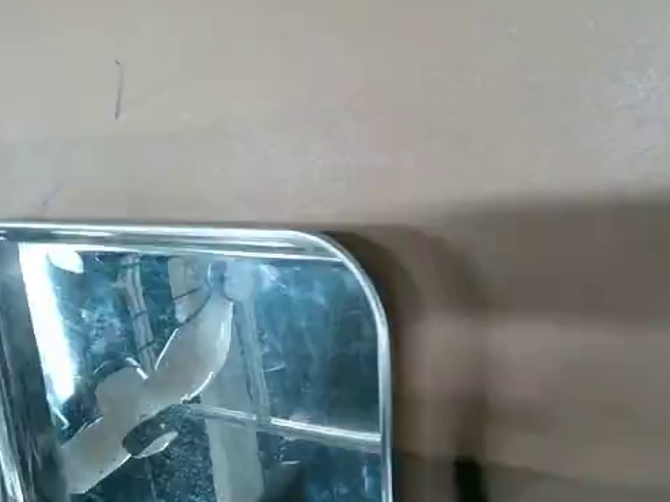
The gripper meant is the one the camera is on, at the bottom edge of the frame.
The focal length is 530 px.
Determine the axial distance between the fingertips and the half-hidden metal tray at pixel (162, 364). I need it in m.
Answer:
Around 0.056 m.
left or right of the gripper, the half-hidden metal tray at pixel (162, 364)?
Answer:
Left.
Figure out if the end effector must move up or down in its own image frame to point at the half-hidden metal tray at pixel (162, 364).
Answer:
Up.
